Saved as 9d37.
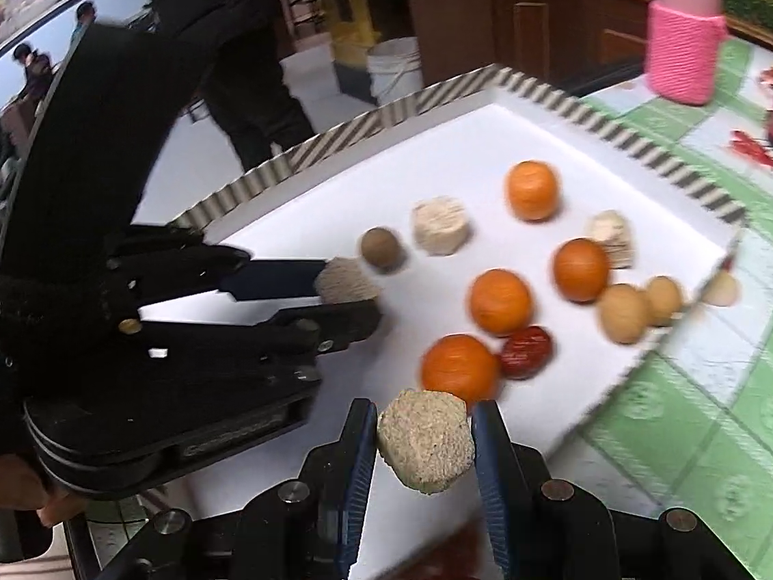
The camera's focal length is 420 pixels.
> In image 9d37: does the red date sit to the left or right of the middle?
right
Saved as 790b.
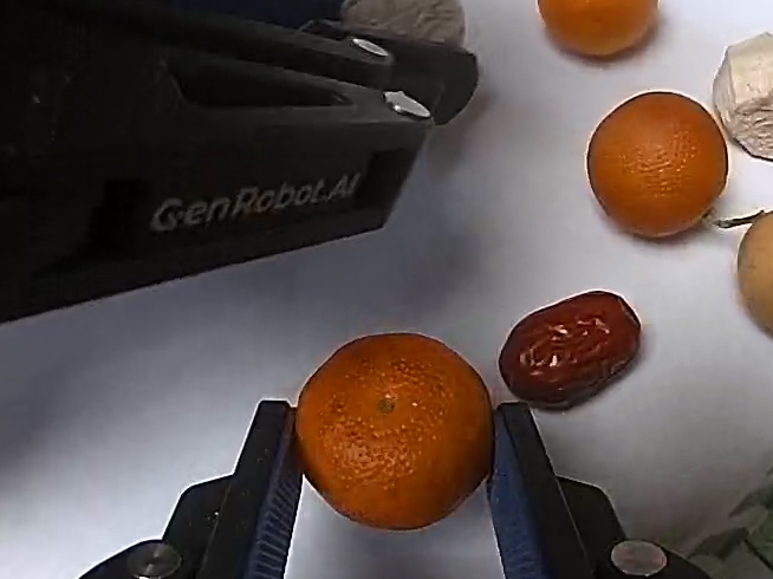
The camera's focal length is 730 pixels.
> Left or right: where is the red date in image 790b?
right
